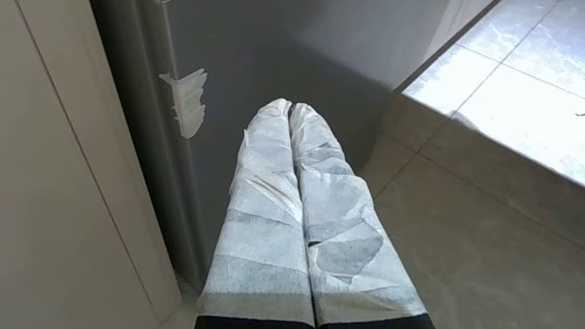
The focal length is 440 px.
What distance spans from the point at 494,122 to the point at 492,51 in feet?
1.207

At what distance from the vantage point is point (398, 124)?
4.555ft

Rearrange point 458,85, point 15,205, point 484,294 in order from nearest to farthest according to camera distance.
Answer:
point 15,205, point 484,294, point 458,85

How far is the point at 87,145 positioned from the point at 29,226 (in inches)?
4.55

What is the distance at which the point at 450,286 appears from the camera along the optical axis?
1.078 m

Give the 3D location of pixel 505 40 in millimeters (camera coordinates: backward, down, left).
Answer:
(-1688, -461, -777)

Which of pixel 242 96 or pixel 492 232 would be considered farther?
pixel 492 232

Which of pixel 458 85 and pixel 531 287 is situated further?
pixel 458 85

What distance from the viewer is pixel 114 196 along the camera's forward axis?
1.926ft

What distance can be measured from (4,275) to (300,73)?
0.472 metres

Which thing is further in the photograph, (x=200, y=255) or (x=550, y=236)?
(x=550, y=236)

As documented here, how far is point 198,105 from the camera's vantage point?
1.661 ft

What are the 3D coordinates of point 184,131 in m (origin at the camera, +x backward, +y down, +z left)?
(-0.517, -0.040, 0.131)

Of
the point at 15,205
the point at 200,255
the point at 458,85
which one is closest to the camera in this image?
the point at 15,205

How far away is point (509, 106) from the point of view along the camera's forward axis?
1.466 metres

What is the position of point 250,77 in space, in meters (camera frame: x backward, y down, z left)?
(-0.561, -0.112, 0.057)

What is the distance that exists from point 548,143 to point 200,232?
3.740ft

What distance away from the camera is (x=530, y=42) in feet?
5.545

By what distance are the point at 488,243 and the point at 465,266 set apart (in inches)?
3.74

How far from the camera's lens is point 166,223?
2.409ft

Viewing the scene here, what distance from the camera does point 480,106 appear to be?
4.783 ft

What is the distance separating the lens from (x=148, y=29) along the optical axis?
0.425m

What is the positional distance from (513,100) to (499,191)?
1.284 ft
